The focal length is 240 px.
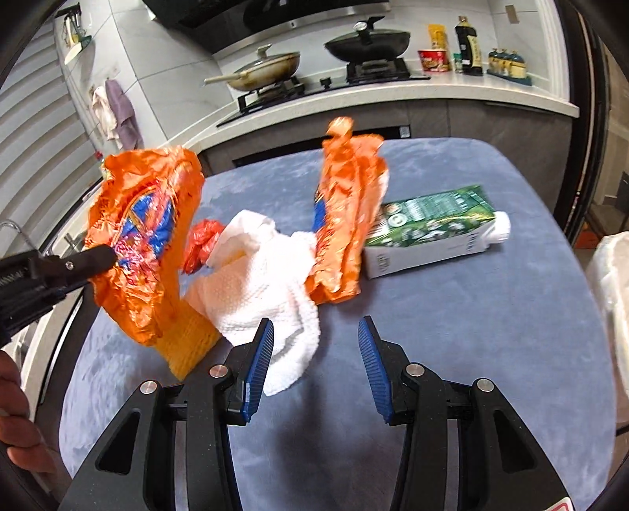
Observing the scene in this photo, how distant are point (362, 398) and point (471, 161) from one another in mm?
346

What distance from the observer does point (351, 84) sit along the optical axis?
0.584 metres

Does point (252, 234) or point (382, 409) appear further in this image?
point (252, 234)

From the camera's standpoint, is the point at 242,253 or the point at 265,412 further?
the point at 242,253

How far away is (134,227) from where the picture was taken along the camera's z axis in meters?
0.128

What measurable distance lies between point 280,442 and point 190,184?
0.591 ft

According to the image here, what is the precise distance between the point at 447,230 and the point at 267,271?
0.452 ft

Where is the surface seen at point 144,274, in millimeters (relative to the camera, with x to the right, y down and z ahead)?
(-105, 6, 123)

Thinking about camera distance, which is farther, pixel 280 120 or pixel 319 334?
pixel 280 120

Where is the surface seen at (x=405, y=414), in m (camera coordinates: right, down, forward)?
(0.028, 0.047, 0.062)

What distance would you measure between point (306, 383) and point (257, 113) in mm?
782

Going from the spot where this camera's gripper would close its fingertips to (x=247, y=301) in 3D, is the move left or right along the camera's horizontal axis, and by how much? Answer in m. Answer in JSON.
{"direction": "left", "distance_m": 0.051}

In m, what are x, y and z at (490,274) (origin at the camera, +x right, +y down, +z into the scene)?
(0.149, 0.008, 0.170)

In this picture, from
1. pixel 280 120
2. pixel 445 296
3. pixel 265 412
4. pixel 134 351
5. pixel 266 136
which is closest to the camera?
pixel 265 412

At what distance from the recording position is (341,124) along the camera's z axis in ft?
0.501

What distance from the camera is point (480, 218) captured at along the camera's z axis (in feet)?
0.508

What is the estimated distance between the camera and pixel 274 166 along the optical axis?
0.428 m

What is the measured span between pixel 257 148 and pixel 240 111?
0.301 meters

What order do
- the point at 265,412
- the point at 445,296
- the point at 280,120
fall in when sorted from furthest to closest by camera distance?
the point at 280,120, the point at 445,296, the point at 265,412

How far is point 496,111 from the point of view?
44.4 cm

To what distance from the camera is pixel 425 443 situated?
45 mm

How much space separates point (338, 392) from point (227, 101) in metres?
1.368

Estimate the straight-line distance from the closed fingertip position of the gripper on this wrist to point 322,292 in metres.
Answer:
0.036

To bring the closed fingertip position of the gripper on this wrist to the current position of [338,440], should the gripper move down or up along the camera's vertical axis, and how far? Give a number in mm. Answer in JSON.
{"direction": "down", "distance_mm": 75}

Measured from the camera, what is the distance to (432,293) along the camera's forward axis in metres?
0.177

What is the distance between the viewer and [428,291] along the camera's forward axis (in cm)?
17.9

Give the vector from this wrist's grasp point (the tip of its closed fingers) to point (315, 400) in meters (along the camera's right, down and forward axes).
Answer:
(-0.001, 0.056, 0.018)
